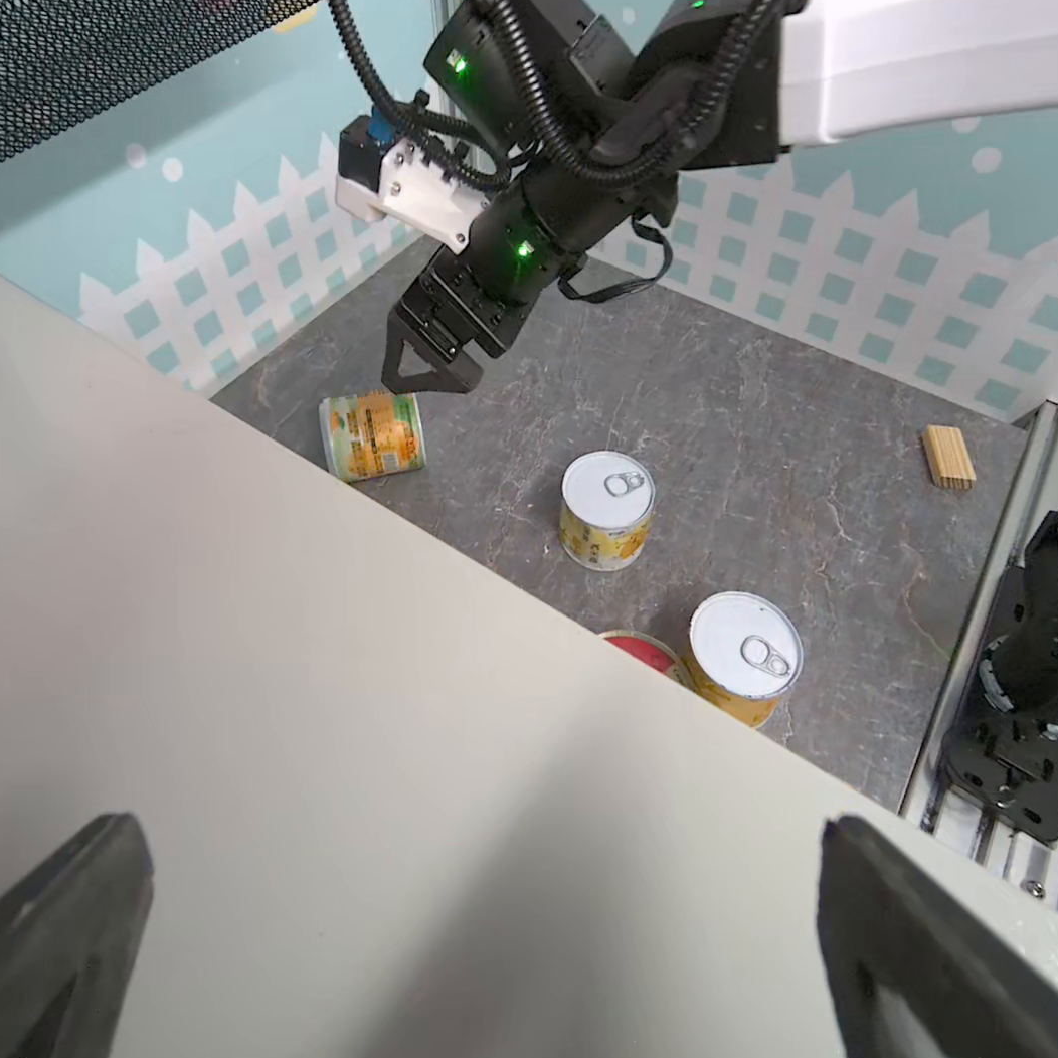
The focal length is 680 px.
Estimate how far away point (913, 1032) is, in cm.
7.9
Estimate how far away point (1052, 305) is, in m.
0.614
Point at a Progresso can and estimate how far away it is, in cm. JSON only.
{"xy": [605, 483], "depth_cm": 55.9}
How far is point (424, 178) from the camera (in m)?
0.401
